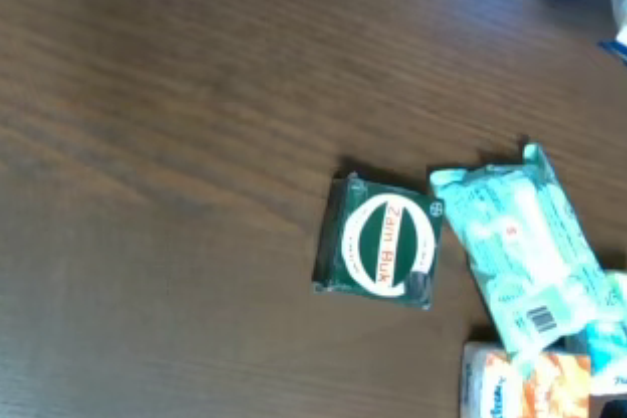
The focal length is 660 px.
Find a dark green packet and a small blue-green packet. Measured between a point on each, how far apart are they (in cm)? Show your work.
Dark green packet: at (378, 240), depth ≈ 35.7 cm
Small blue-green packet: at (549, 290), depth ≈ 37.3 cm
Offset across the image ≈ 10.5 cm
Depth offset = 37.3 − 35.7 = 1.6 cm
Distance = √(offset across the image² + depth offset²) = √(10.5² + 1.6²) = 10.6 cm
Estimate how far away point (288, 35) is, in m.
0.373
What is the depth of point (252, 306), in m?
0.360
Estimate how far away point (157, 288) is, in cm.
34.5
